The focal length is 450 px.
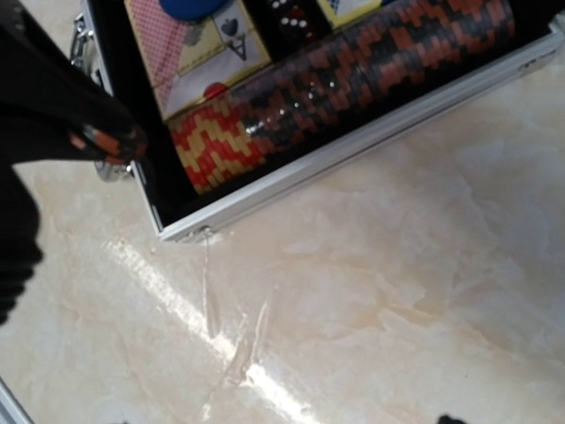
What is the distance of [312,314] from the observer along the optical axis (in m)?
0.216

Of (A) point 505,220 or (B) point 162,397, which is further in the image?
(B) point 162,397

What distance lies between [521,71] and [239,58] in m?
0.135

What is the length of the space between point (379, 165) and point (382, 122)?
0.115 feet

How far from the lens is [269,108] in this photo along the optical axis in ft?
0.617

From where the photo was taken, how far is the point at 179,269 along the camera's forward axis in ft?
0.794

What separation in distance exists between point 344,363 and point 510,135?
0.134 m

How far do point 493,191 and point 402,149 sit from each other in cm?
4.7

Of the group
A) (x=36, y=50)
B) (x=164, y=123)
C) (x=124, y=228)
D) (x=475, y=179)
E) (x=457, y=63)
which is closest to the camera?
(x=36, y=50)

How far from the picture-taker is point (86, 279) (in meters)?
0.262

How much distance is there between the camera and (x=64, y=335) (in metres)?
0.264

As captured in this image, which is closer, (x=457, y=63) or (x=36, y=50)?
(x=36, y=50)

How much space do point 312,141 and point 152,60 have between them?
0.344 ft

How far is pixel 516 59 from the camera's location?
16.9cm

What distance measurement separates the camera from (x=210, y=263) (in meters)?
0.236

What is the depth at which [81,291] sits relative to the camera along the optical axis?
0.262 meters

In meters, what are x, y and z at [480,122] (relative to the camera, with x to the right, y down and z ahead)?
(0.096, -0.043, 0.201)

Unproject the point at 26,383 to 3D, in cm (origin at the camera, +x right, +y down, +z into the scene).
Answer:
(-17.1, 11.6, 27.1)

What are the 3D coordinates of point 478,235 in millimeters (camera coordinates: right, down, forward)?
(92, 11, 196)

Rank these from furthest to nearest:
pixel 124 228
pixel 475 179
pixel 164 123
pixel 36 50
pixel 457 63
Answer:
pixel 124 228 > pixel 164 123 > pixel 475 179 > pixel 457 63 > pixel 36 50

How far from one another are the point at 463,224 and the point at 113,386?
0.699 feet

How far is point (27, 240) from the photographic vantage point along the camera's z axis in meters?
0.078

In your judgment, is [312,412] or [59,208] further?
[59,208]
